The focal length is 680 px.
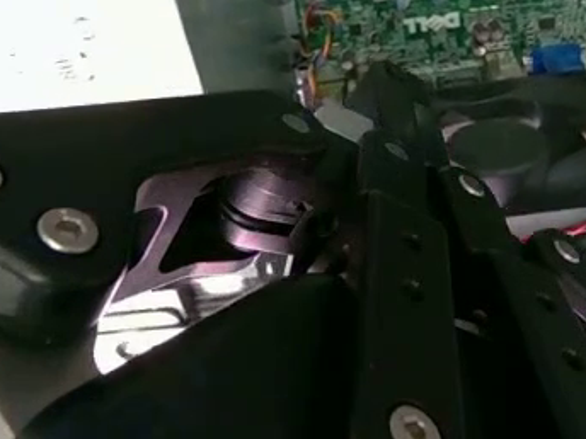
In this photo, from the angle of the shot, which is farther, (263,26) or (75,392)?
(263,26)

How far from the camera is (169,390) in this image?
0.069m

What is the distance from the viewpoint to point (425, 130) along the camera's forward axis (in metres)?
0.137

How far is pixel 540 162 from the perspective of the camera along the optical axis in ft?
0.746

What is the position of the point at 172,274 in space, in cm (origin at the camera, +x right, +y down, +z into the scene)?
(-1.8, 0.8, 10.6)

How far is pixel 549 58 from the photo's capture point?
1.021ft

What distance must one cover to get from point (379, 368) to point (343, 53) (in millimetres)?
272

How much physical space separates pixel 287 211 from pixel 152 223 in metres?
0.025

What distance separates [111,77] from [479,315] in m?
0.128

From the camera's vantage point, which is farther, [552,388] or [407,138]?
[407,138]

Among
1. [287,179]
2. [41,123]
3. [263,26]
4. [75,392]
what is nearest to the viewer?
[75,392]

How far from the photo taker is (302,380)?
7.6 centimetres

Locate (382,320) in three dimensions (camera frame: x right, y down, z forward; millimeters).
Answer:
(10, 11, 77)

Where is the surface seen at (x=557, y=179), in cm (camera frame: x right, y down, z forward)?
(9.0, -1.4, 22.4)

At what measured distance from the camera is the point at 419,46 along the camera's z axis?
1.047 ft

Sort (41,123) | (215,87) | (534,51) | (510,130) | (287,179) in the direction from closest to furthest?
1. (41,123)
2. (287,179)
3. (215,87)
4. (510,130)
5. (534,51)

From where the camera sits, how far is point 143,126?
0.097 m

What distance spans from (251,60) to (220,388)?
0.634ft

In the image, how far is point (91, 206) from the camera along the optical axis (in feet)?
0.266

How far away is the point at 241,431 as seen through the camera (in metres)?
0.068

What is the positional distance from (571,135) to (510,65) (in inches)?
3.52

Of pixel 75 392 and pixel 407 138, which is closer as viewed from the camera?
pixel 75 392

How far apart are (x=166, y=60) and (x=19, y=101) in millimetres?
45
